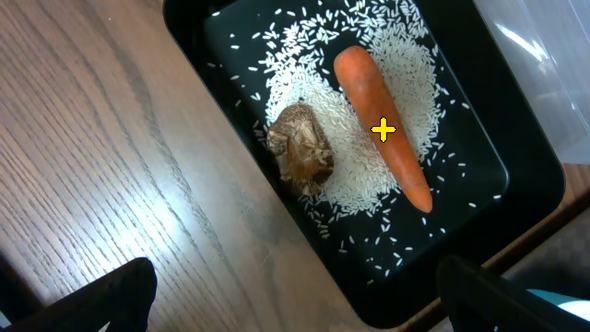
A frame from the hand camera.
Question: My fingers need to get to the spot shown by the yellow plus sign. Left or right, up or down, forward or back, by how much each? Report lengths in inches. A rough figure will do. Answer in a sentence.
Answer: The displacement from the fingertips to the spot shown by the yellow plus sign in the end-effector frame is 2 inches right, 0 inches up and 5 inches forward.

